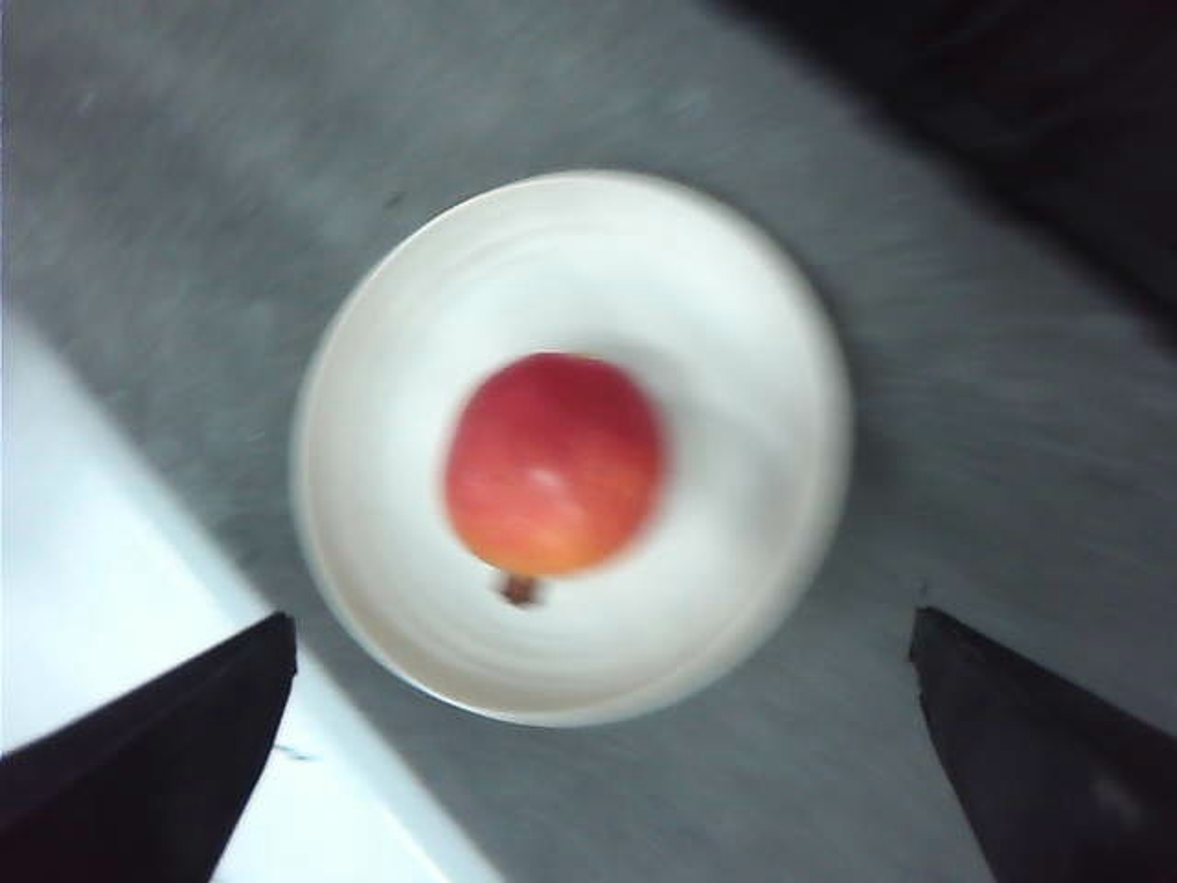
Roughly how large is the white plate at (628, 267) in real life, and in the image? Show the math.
Actual span ~ 21.0 cm
Edge pixels: (295, 447), (848, 447)
Span in the image = 848 - 295 = 553 px
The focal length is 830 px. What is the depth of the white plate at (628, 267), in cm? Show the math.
Distance = focal length * actual span / span in the image = 830 * 21.0 / 553 = 31.5 cm
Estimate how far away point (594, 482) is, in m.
0.250
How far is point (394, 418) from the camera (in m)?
0.333
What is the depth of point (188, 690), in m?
0.096
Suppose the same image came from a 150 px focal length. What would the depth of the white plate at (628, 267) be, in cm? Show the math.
Distance = focal length * actual span / span in the image = 150 * 21.0 / 553 = 5.7 cm
